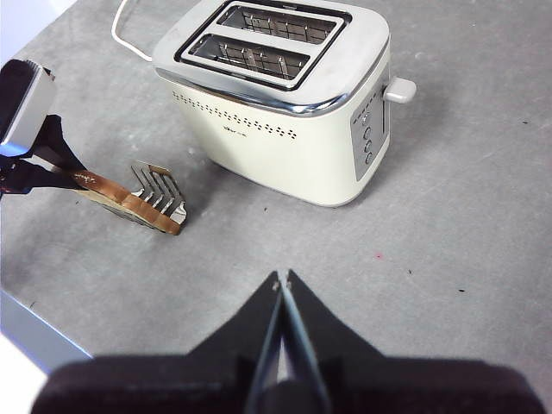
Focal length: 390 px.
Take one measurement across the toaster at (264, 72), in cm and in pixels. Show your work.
True size ~ 28.2 cm
Opposite edges: (171, 26), (390, 134)
Size in the image = sqrt((390 - 171)**2 + (134 - 26)**2) = 244 px
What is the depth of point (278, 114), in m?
0.35
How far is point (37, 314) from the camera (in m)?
0.50
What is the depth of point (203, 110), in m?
0.43
